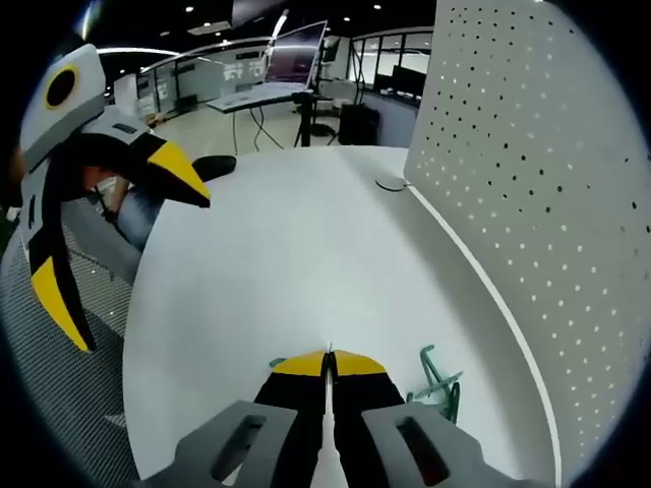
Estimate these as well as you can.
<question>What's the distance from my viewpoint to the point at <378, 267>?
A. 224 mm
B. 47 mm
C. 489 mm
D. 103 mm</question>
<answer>A</answer>
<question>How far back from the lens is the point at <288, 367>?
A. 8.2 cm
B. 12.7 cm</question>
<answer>A</answer>
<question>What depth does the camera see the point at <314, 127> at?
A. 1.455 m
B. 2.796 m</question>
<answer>B</answer>
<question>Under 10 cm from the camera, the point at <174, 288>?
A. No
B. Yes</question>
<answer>A</answer>
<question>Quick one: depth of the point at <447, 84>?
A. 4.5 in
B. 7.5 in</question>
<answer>B</answer>
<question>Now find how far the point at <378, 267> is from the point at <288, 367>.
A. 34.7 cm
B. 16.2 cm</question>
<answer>B</answer>
